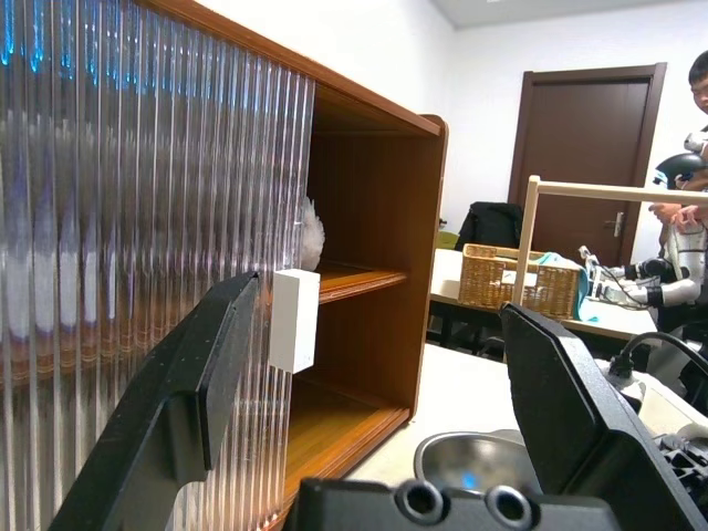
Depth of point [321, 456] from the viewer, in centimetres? 36.7
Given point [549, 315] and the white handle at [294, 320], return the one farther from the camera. point [549, 315]
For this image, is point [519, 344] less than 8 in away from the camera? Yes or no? Yes
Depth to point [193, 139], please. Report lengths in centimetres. 19.7
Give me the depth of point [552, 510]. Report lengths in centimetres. 6.0
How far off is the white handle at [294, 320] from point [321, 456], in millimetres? 177
